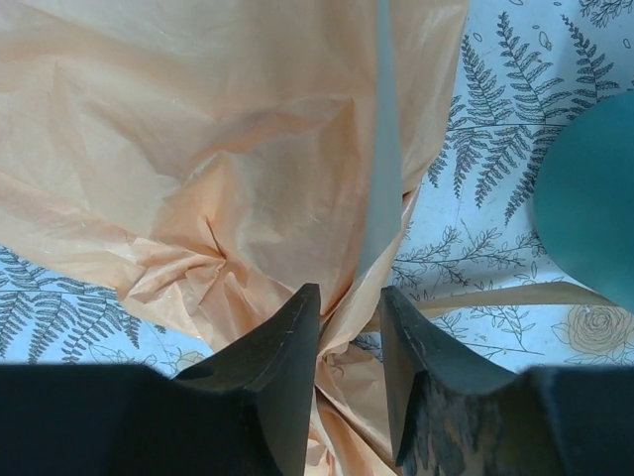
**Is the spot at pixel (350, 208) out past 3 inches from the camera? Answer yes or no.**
Yes

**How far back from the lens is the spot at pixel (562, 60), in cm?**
Approx. 19.7 centimeters

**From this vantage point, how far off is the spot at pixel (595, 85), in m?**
Approx. 0.199 meters

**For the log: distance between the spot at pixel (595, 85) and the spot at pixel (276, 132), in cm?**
Approx. 16.3 centimeters

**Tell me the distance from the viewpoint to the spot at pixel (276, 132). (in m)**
Approx. 0.150 meters

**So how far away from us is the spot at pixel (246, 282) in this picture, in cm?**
Approx. 20.2 centimeters

